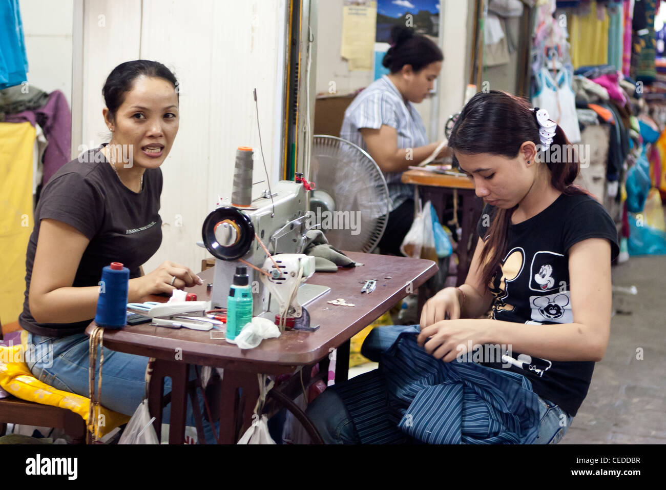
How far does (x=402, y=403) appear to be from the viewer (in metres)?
1.82

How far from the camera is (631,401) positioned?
3.59 meters

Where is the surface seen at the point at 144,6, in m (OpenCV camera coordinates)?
(-0.92, -1.17, 3.37)

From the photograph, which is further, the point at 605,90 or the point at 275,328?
the point at 605,90

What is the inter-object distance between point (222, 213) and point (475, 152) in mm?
696

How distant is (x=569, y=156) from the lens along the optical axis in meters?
1.87

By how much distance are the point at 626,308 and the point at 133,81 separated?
4429mm

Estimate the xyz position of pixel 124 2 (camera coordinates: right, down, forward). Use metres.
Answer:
(-1.03, -1.19, 3.38)

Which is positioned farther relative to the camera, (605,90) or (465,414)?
(605,90)

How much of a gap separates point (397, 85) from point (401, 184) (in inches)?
25.2

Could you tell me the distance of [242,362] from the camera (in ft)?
4.86

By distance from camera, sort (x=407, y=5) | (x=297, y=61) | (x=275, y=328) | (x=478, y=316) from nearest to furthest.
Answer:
(x=275, y=328), (x=478, y=316), (x=297, y=61), (x=407, y=5)

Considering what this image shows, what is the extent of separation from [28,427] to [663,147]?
7.69 metres

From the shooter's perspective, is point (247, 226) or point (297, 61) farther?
point (297, 61)

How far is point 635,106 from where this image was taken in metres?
6.77

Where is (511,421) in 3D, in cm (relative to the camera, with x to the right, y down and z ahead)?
(44, 44, 171)

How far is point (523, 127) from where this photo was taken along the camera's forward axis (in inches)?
72.6

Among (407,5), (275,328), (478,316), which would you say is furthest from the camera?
(407,5)

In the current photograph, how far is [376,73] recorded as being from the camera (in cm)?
550

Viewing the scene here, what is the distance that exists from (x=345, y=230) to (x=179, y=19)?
1382mm

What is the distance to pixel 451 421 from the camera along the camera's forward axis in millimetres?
1679

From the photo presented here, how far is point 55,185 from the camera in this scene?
1.87m
